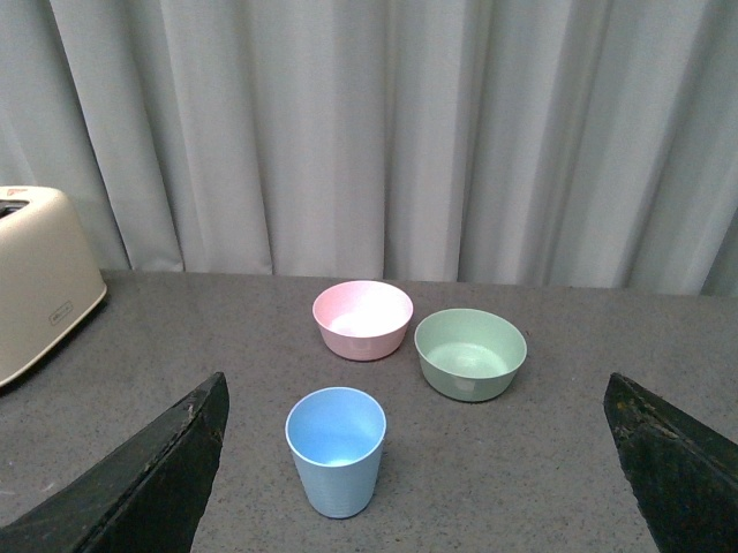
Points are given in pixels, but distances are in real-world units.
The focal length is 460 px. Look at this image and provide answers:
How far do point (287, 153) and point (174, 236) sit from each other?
22.7cm

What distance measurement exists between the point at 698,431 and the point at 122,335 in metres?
0.620

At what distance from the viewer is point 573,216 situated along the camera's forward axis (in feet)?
2.227

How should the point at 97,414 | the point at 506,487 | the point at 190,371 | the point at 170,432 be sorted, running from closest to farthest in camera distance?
the point at 170,432 → the point at 506,487 → the point at 97,414 → the point at 190,371

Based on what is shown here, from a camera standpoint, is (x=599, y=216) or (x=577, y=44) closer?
(x=577, y=44)

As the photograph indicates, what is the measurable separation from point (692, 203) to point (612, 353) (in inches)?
10.29

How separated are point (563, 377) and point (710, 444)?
1.541 ft

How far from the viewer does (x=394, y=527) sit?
0.362m

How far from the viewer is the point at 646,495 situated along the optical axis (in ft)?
0.282

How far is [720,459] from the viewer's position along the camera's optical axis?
2.82 inches

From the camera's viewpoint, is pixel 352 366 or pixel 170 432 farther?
pixel 352 366

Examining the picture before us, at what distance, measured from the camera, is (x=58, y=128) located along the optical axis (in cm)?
59.5

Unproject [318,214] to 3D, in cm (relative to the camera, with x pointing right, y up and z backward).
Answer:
(-7.2, 9.6, -65.3)

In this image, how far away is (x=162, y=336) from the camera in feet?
1.878

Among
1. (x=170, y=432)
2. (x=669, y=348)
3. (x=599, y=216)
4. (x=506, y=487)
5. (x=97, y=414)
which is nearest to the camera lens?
(x=170, y=432)

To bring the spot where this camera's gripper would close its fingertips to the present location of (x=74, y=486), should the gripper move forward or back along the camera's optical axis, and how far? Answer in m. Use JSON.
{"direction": "back", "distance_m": 0.033}

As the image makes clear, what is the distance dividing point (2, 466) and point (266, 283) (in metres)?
0.362

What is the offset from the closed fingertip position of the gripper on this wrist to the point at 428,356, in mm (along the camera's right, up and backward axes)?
(59, -62, -422)

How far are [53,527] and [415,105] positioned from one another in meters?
0.593

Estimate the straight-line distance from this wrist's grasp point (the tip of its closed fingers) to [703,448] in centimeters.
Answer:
5.4

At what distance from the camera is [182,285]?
677 mm

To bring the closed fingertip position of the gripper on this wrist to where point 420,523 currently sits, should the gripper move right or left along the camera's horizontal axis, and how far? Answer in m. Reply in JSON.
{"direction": "right", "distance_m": 0.033}

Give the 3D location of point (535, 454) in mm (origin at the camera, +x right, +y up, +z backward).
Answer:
(153, -159, -422)

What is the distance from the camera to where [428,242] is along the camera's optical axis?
2.210 ft

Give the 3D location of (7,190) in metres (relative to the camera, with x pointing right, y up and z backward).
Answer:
(-0.450, 0.114, -0.565)

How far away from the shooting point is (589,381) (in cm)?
50.4

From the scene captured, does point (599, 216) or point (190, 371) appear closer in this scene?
point (190, 371)
